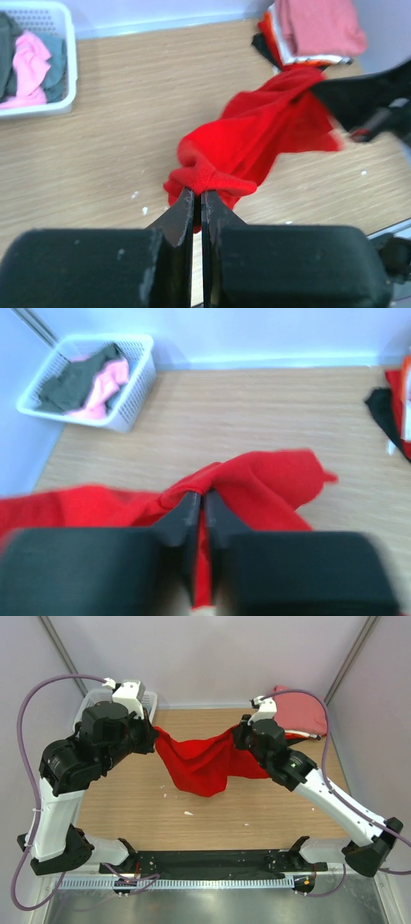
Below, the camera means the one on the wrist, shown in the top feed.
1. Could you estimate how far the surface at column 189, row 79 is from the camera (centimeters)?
It's 68.2 centimeters away.
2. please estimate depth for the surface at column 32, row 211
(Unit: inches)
It's 20.8 inches away.
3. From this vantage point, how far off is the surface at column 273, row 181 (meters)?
Depth: 0.642 meters.
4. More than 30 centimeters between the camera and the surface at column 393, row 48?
Yes
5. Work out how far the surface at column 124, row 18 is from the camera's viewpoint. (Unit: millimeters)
678 millimeters, roughly.
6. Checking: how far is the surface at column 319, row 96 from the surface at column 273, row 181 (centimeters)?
35.8 centimeters
